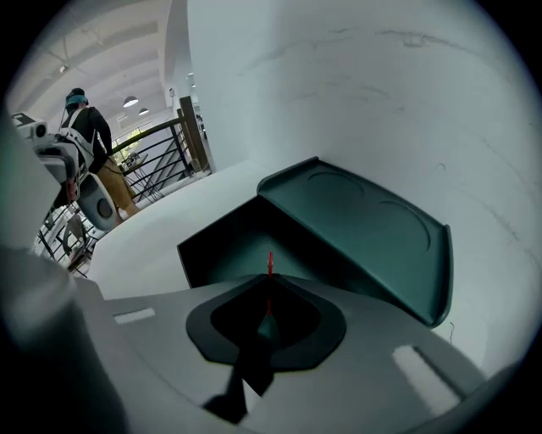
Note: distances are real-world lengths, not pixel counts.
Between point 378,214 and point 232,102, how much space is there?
0.500 m

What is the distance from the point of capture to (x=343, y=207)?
137 millimetres

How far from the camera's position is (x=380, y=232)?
108 mm

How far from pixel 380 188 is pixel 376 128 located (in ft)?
0.276

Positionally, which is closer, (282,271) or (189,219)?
(282,271)

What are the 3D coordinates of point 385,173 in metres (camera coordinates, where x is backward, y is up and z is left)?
(-0.139, 0.056, -0.160)

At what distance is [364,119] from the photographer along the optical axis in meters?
0.126

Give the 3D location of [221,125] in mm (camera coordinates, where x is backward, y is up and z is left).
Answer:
(-488, 394, 224)

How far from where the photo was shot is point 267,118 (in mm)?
268

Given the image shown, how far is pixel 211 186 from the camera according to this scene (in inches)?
13.00

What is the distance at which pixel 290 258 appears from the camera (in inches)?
6.61

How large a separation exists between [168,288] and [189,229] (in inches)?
4.55

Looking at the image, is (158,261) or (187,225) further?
(187,225)

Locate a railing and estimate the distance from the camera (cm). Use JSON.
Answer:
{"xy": [161, 157], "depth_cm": 162.4}

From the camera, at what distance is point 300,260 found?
16.4 cm

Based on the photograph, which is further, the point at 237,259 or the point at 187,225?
the point at 187,225

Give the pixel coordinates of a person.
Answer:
(85, 136)

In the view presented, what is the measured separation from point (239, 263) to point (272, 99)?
1.072ft

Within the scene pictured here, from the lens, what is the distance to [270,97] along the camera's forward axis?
224 mm
